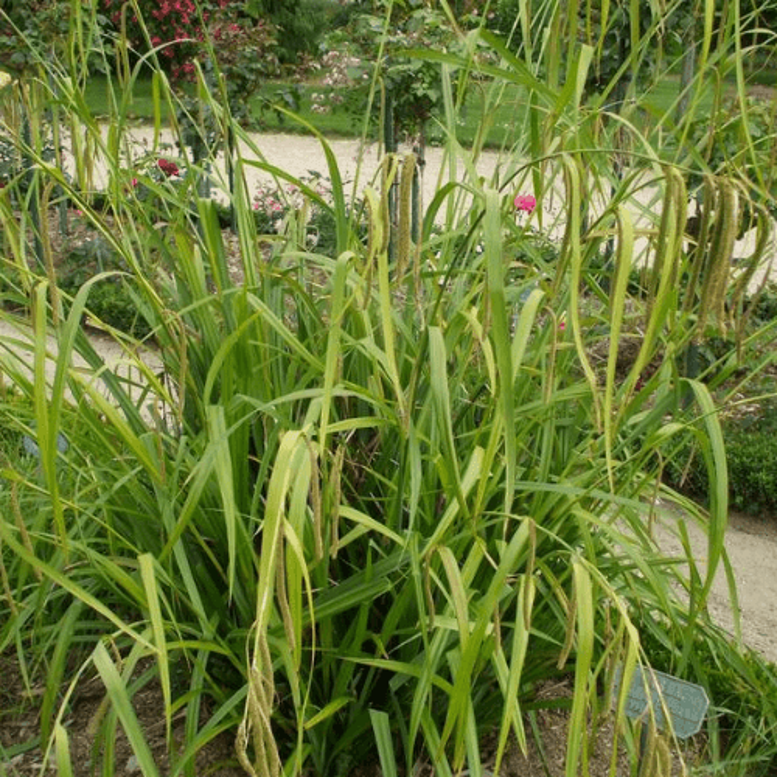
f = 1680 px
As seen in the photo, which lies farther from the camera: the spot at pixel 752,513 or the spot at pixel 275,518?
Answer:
The spot at pixel 752,513
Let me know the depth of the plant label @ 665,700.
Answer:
8.1 ft
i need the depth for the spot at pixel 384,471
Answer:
8.7 ft
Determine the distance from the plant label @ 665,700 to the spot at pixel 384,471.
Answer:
1.8 ft
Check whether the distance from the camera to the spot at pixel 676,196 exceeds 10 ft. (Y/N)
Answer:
N
